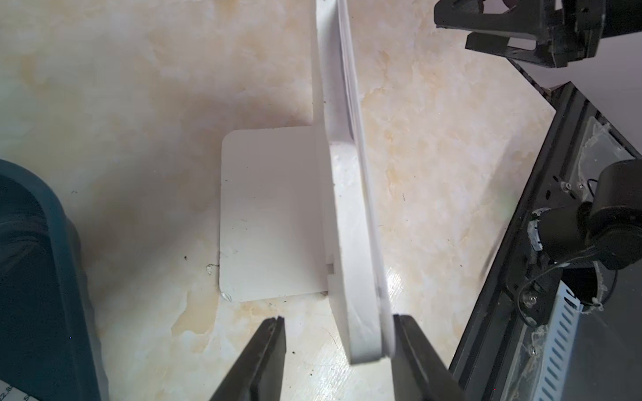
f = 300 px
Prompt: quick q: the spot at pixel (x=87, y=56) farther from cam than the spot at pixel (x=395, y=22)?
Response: no

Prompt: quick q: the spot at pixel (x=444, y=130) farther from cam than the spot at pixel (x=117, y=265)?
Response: yes

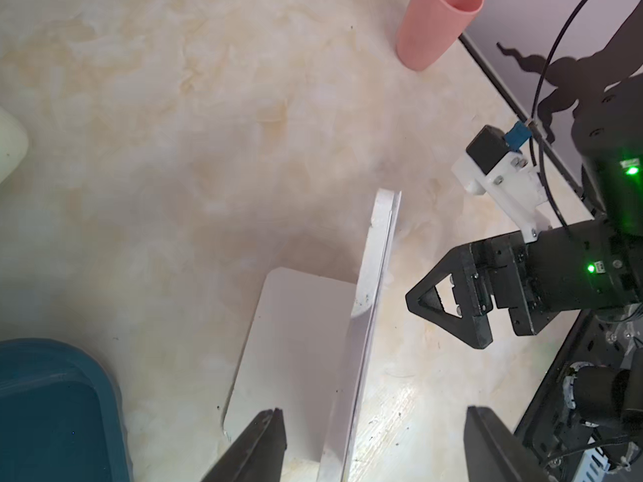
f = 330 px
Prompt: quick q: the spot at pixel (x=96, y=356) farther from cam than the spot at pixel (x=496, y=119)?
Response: no

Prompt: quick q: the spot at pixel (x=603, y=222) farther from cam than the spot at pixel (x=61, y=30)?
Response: no

